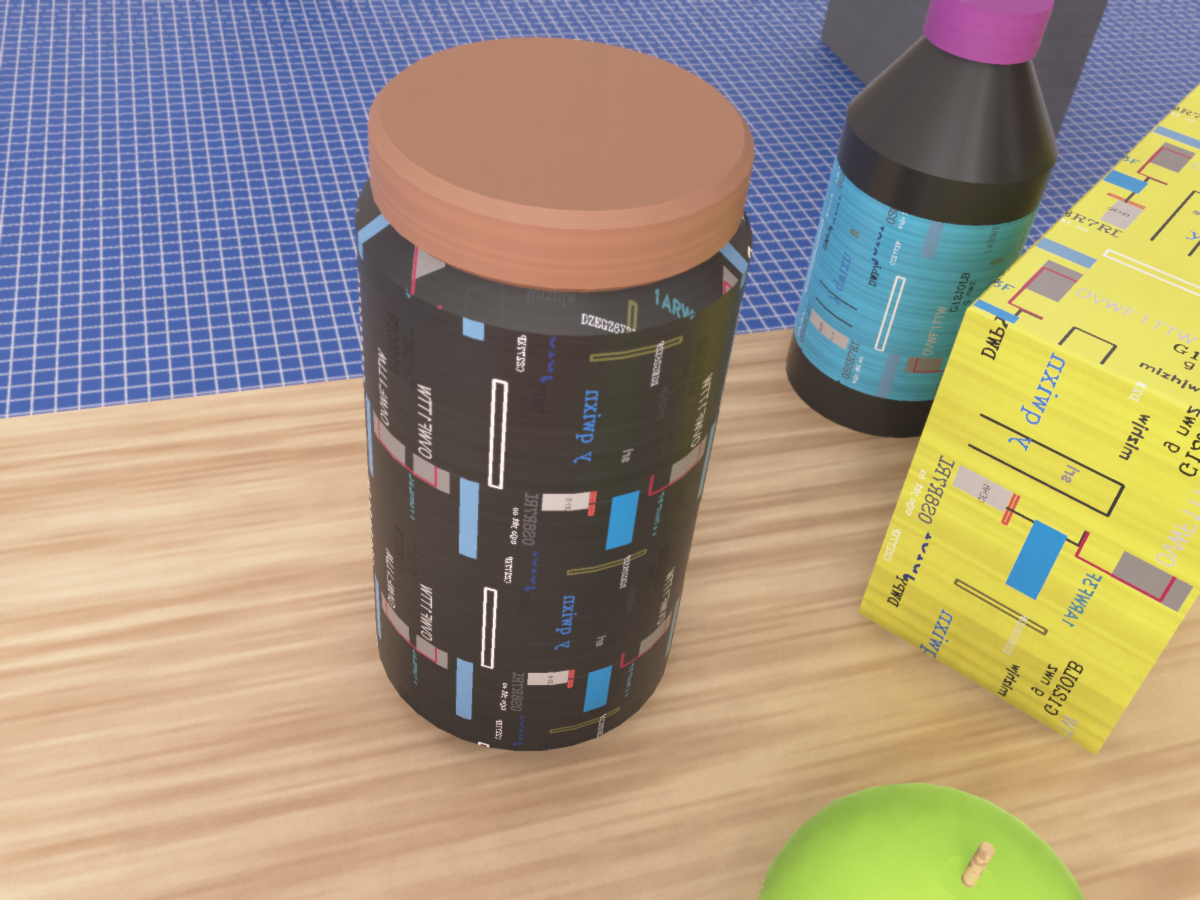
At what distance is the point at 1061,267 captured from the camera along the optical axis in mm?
267

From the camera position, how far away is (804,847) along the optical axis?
216mm

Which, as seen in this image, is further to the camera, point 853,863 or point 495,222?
point 853,863

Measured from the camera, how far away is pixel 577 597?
0.781 feet

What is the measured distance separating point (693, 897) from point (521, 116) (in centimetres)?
16.3

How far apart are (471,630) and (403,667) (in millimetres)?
32

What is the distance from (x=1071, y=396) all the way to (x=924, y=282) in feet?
0.31

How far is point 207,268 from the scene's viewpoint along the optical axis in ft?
4.87

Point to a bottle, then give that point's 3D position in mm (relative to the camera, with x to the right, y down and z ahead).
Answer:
(922, 213), at (86, -63, 323)

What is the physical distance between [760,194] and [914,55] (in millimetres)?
1452

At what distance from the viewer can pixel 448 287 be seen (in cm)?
19.6

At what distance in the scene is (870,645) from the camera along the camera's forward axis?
311 mm

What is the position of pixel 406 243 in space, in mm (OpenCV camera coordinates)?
(-32, -34, 201)

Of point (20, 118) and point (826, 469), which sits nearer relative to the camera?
point (826, 469)

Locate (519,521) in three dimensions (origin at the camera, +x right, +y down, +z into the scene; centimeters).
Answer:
(-1.5, 1.3, 22.2)

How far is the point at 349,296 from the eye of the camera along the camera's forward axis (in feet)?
4.81

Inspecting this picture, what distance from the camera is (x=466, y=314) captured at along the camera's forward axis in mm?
195

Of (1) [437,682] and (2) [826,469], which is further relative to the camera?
(2) [826,469]
